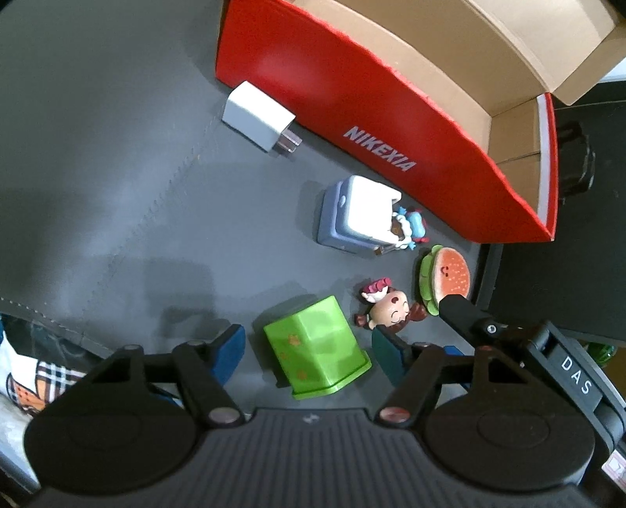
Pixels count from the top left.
distance camera to the point at (191,81)	20cm
the point at (362,309) range from camera	25cm
3D distance between the point at (473,91) and the point at (434,49)	7cm
dist the point at (240,292) to the point at (362,309)	11cm
the point at (473,91) depth	27cm
distance between the point at (99,163) and the point at (222,267)	13cm
